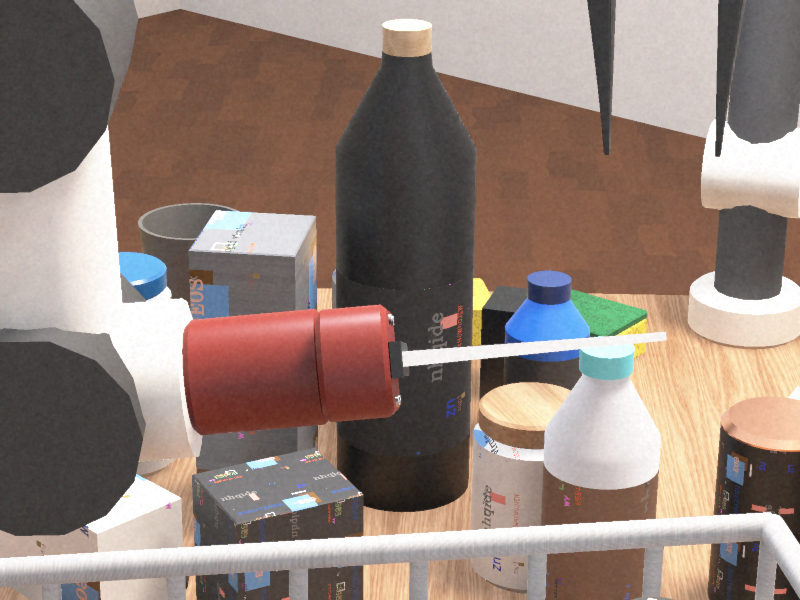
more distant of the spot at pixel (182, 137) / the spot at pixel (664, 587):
spot at pixel (182, 137)
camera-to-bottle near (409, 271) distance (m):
1.20
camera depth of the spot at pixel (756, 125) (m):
1.46
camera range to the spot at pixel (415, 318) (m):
1.21
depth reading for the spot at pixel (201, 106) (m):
4.43
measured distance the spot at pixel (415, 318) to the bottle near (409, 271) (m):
0.03
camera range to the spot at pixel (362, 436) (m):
1.25
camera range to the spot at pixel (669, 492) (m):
1.29
